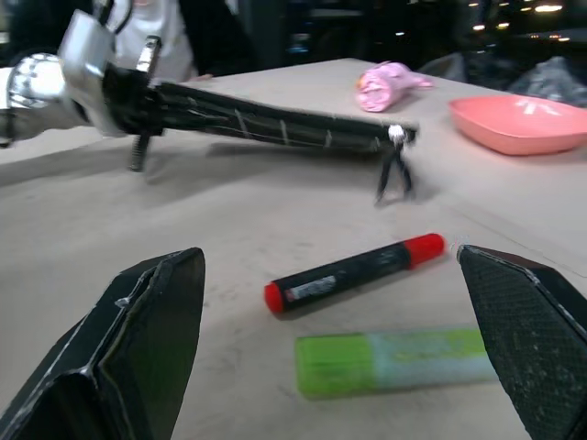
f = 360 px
(1) How distant is pixel (198, 312) from pixel (117, 75)? Give it in mm.
Solution: I'd say 251 mm.
(2) what is distance between pixel (242, 162) and pixel (121, 304)
Give it in mm.
Solution: Around 308 mm.
(3) Does the camera see pixel (144, 217) at a greater distance than pixel (242, 162)? (Y/N)
Solution: N
(4) how far apart pixel (278, 372) and pixel (525, 159)
Give it in mm.
Solution: Around 343 mm, point to point.
(5) which one closer to camera, pixel (117, 75) or pixel (278, 372)?
Solution: Pixel (278, 372) is nearer.
